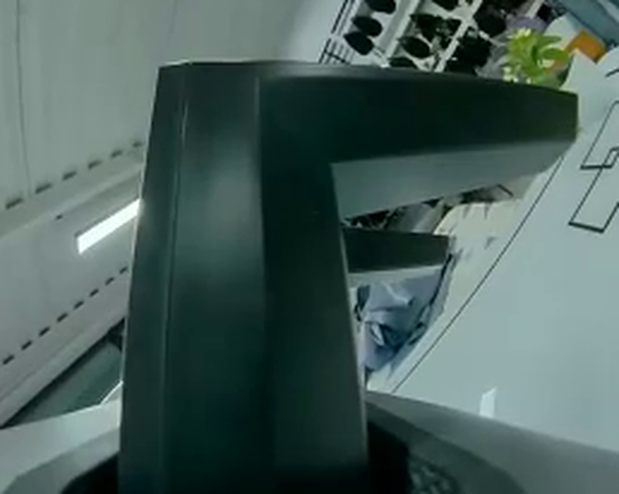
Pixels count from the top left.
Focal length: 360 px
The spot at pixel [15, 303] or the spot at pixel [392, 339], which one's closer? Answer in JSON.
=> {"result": "spot at pixel [392, 339]"}
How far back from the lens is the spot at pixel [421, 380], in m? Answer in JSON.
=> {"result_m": 0.50}
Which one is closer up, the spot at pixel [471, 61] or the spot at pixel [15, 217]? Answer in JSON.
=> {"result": "spot at pixel [15, 217]"}
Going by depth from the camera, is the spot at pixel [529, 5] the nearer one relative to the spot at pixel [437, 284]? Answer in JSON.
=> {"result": false}
